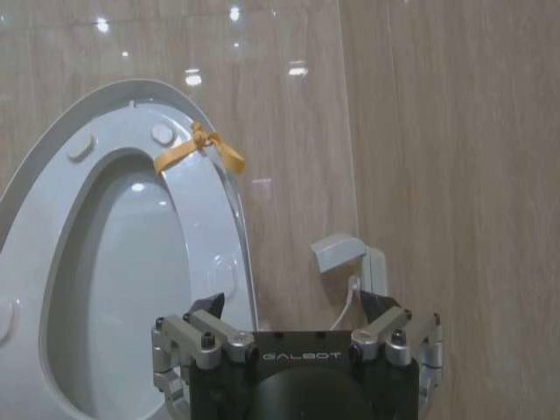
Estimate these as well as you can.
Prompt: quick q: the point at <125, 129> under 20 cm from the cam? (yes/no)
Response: No.

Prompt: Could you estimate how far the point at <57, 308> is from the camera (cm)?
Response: Depth: 39.8 cm.

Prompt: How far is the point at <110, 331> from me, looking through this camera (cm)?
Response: Approximately 43.4 cm.

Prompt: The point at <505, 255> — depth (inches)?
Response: The point at <505, 255> sits about 14.5 in away.

